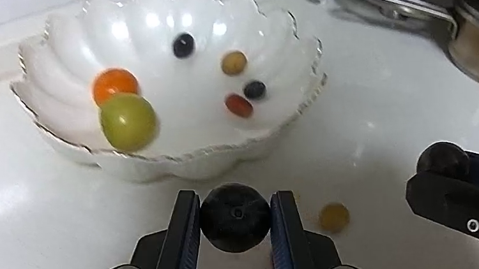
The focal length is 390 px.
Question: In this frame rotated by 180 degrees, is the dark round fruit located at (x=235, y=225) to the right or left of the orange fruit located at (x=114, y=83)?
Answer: Left

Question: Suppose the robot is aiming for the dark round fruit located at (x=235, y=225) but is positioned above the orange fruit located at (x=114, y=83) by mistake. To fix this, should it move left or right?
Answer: Right

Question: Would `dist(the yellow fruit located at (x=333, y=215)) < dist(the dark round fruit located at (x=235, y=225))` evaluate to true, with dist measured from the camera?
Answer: No

